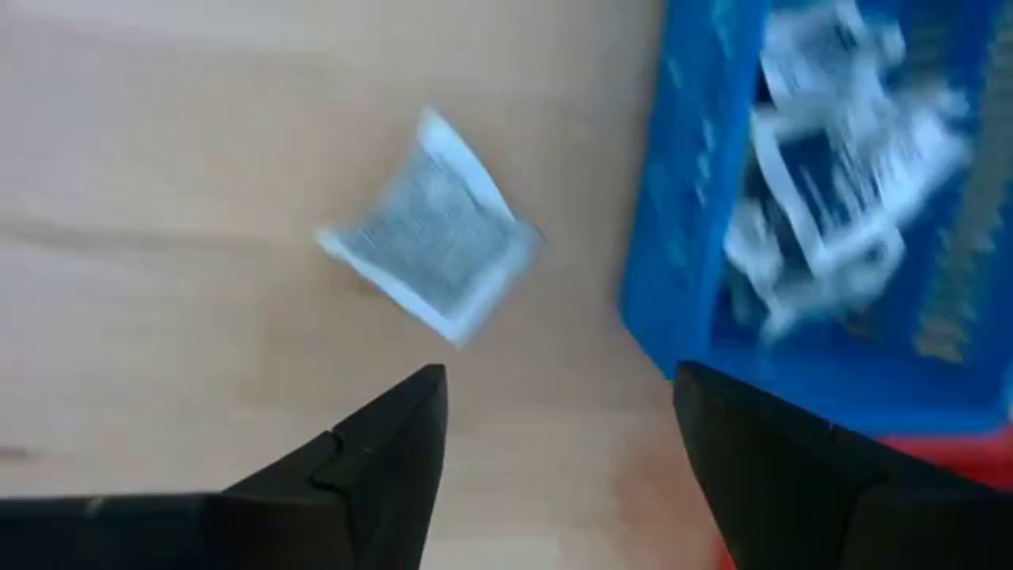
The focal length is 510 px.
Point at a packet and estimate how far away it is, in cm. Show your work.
Pixel: (440, 246)
Edge pixels: (390, 190), (504, 293)
Size in pixels = √((504 - 390)² + (293 - 190)²) = 154 px
Physical size ≈ 4.5 cm
Depth = focal length × physical size / size in pixels = 510 × 4.5 / 154 = 14.9 cm
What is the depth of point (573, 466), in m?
0.18
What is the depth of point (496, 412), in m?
0.17
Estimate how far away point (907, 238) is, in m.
0.16
